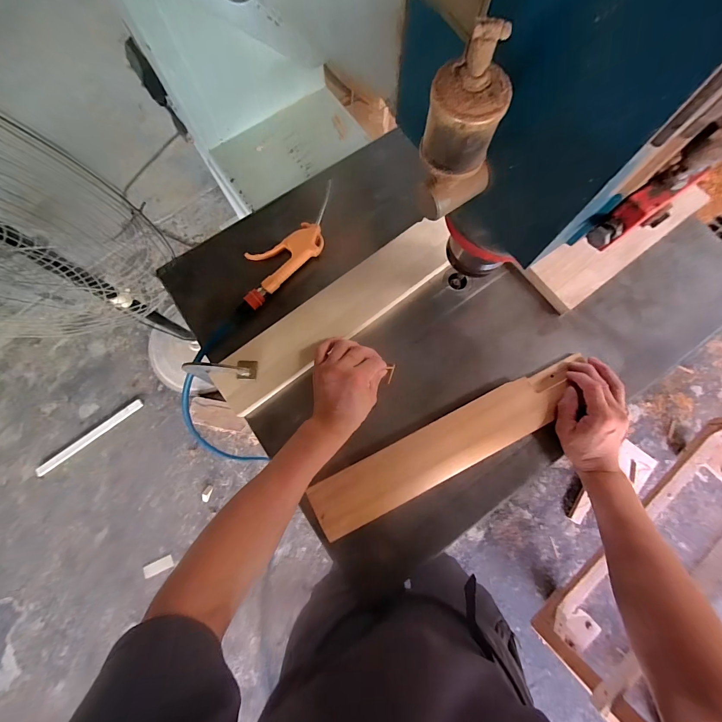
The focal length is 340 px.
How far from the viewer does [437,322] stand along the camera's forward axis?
53.4 cm

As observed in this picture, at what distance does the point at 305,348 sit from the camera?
499 millimetres

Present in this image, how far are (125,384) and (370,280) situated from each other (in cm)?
139.9

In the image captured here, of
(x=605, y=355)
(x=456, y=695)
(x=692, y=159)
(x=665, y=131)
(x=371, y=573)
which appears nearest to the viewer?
(x=665, y=131)

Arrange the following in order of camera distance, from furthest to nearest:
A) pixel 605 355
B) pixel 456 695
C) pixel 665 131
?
pixel 605 355
pixel 456 695
pixel 665 131

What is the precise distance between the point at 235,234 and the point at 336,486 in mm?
414

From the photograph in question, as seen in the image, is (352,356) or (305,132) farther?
(305,132)

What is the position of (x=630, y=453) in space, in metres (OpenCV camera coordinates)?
(1.075, 0.369, 1.359)

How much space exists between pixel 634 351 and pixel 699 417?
4.233 ft

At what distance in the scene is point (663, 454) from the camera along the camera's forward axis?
134.6 centimetres

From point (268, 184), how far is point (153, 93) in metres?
0.406

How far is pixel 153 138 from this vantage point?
5.303 feet

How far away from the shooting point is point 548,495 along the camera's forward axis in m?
1.330

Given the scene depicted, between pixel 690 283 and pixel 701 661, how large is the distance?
20.57 inches

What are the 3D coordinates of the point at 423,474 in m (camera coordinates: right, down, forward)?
(0.087, 0.157, 0.473)

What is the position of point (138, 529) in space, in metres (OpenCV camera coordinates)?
(-0.888, 0.671, 1.361)

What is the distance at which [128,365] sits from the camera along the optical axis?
1.454m

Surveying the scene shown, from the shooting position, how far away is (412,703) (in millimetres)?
255

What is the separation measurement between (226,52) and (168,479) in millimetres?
1413

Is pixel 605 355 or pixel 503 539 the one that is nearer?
pixel 605 355

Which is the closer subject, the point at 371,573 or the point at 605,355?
the point at 371,573

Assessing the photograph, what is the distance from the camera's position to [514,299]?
0.553 meters

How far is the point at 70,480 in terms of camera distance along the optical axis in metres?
1.416
